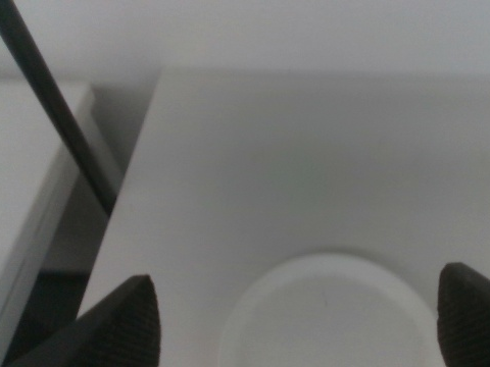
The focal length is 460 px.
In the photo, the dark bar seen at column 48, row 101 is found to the left of the gripper.
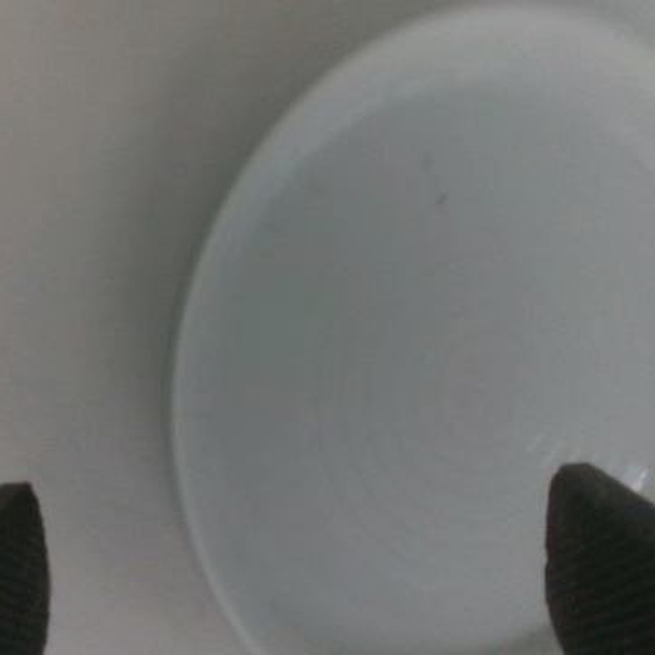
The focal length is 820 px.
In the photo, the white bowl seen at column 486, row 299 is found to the right of the gripper.
